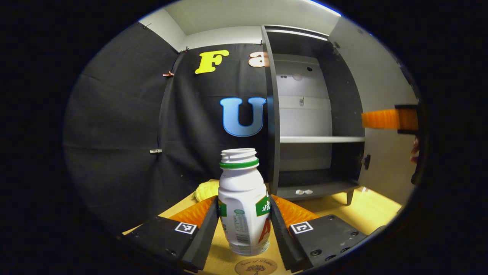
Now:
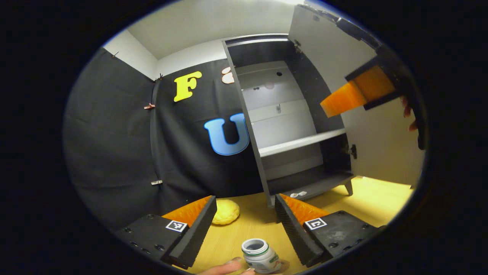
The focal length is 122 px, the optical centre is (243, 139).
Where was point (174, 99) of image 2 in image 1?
[196, 71]
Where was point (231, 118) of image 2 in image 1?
[249, 100]
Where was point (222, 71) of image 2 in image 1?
[251, 54]
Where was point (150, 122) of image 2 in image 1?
[165, 89]
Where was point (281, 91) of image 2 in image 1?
[307, 86]
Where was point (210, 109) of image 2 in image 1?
[230, 87]
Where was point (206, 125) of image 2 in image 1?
[222, 101]
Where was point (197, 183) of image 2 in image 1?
[197, 159]
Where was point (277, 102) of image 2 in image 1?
[302, 95]
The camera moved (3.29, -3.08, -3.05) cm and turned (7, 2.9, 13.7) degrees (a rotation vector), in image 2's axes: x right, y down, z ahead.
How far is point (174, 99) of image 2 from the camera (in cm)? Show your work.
In image 1: (196, 71)
Lens distortion: too large to triangulate
Estimated depth ≈ 90.6 cm
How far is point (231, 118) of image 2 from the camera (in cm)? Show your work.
In image 1: (249, 100)
Lens distortion: too large to triangulate
Estimated depth ≈ 88.1 cm
